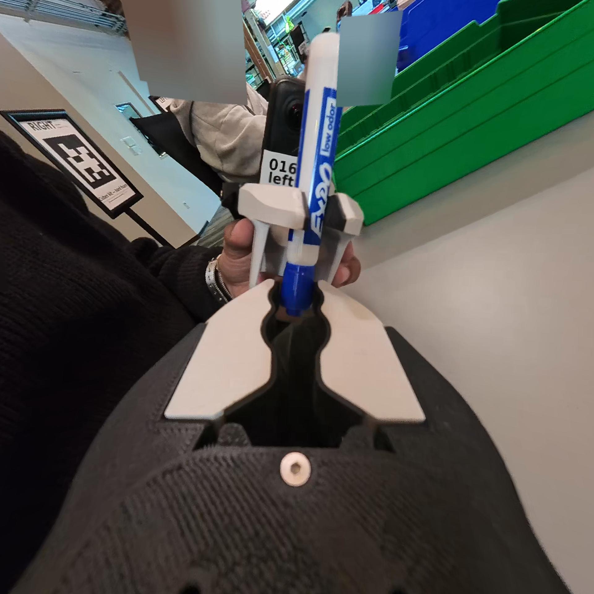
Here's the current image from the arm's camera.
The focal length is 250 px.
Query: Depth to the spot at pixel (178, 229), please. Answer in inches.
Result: Approx. 146.5 in.
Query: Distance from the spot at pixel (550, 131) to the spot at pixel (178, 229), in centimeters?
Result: Approx. 409.0 cm.
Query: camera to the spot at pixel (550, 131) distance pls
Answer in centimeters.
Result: Approx. 27.2 cm.
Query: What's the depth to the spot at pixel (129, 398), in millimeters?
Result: Approx. 67 mm.
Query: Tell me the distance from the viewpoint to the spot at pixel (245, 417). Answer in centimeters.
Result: Approx. 6.9 cm.
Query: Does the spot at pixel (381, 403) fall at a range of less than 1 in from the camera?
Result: Nope.
